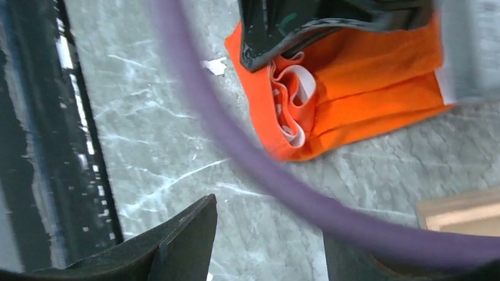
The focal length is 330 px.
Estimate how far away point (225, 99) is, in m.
0.27
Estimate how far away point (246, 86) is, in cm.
23.8
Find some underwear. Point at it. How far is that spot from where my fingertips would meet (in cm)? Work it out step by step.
Where the fingertips would meet: pixel (267, 205), depth ≈ 14.9 cm
Underwear: pixel (333, 97), depth ≈ 22.1 cm
Forward = object depth - fingertip depth = 22.1 - 14.9 = 7.2 cm
Right of the fingertips ≈ 4.2 cm
Down from the fingertips ≈ -6.4 cm
Distance = sqrt(forward^2 + right^2 + down^2) = sqrt(7.2^2 + 4.2^2 + (-6.4)^2) = 10.5 cm
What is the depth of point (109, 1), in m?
0.29
